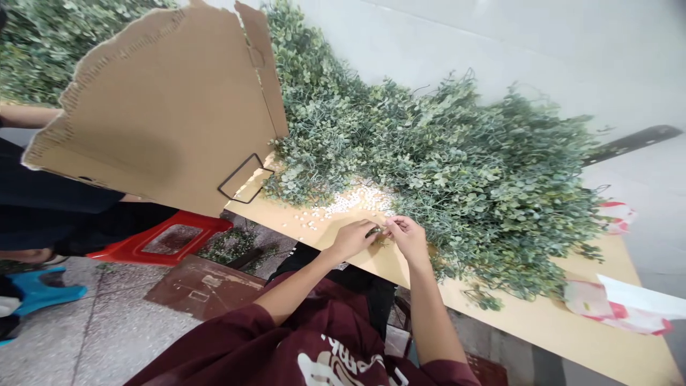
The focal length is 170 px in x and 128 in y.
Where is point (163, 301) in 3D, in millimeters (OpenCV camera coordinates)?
(-503, 418, 495)

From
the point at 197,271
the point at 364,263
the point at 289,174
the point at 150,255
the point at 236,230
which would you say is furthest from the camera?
the point at 236,230

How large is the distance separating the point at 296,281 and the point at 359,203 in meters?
0.281

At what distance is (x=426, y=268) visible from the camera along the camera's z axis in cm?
33.0

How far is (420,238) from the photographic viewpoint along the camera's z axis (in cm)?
35.0

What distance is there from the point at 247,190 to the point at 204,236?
0.773m

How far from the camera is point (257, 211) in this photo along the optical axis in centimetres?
43.9

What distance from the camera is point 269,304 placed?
313 mm

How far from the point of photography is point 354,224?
1.294 feet

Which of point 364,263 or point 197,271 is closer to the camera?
point 364,263

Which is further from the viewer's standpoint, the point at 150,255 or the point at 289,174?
the point at 150,255

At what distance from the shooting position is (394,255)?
42.6 cm

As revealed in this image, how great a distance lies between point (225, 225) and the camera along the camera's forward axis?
1107 mm

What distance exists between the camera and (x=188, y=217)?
78.7 cm

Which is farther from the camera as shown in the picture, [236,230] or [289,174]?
[236,230]

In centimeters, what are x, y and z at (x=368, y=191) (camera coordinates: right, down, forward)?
(10.1, -0.8, 51.0)

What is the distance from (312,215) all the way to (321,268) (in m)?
0.165

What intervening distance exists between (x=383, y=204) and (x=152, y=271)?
1438mm

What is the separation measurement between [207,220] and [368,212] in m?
0.883

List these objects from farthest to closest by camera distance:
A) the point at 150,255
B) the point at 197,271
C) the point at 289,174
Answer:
the point at 150,255, the point at 197,271, the point at 289,174

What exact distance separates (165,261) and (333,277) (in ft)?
2.587

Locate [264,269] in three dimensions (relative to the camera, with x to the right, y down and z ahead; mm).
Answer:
(-431, 613, 1033)

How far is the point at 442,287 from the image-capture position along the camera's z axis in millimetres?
403
